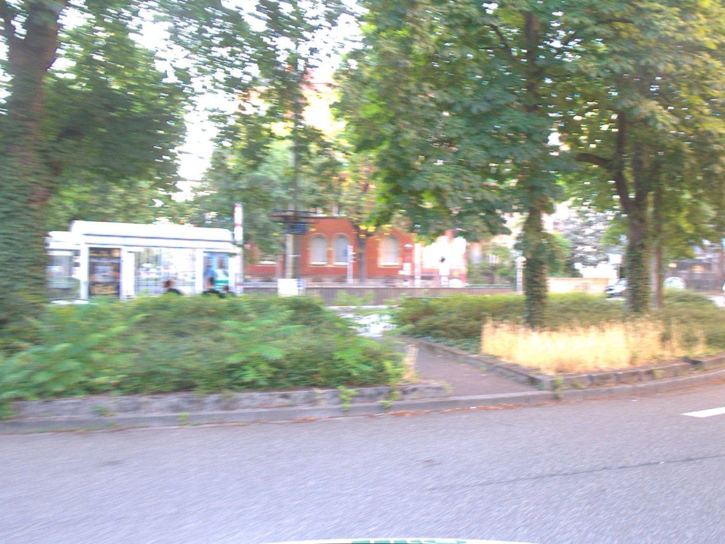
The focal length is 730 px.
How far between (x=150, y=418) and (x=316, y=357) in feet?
6.90

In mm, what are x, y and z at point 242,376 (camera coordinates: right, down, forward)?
(-1376, 1136, 8397)

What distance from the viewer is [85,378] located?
7780 millimetres

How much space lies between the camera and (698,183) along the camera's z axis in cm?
1874

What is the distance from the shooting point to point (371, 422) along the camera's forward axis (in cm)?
790

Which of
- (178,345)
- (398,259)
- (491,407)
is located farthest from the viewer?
(398,259)

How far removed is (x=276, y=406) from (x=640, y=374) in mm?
5670

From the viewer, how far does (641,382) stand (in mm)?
10479

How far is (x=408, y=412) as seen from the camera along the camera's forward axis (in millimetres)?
8536

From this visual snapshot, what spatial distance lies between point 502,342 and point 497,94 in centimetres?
378

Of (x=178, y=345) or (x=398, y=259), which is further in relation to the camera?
(x=398, y=259)

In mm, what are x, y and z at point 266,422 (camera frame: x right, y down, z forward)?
(-1027, 1529, 7848)

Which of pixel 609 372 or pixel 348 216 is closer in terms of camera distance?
pixel 609 372

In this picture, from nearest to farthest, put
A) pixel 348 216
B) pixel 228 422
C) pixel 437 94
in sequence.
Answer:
pixel 228 422 < pixel 437 94 < pixel 348 216

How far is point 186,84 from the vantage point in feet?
38.8

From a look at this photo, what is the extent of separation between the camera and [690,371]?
37.9 feet

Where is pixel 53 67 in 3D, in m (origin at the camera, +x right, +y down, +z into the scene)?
(-4.12, -2.59, 9.78)

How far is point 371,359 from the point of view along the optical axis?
9.00m

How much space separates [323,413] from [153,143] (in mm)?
5194

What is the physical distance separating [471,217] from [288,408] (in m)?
4.32

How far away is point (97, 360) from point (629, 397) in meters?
6.80

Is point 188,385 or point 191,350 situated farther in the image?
point 191,350

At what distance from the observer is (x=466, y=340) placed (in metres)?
13.6
